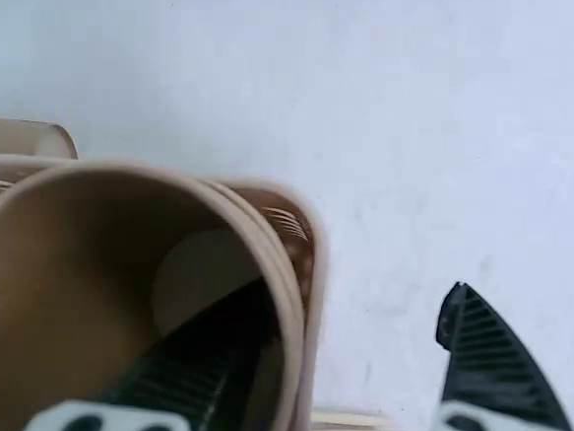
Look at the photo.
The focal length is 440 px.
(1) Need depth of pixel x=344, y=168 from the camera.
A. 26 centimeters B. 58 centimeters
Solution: A. 26 centimeters
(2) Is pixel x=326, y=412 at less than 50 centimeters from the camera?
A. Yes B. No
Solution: A. Yes
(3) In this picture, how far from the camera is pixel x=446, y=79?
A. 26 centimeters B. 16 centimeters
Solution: A. 26 centimeters
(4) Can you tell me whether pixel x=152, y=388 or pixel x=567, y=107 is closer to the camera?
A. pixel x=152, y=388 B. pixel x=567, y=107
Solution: A. pixel x=152, y=388
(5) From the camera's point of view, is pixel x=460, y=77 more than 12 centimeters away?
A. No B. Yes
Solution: B. Yes
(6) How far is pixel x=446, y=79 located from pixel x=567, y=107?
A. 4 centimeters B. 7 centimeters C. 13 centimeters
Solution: B. 7 centimeters
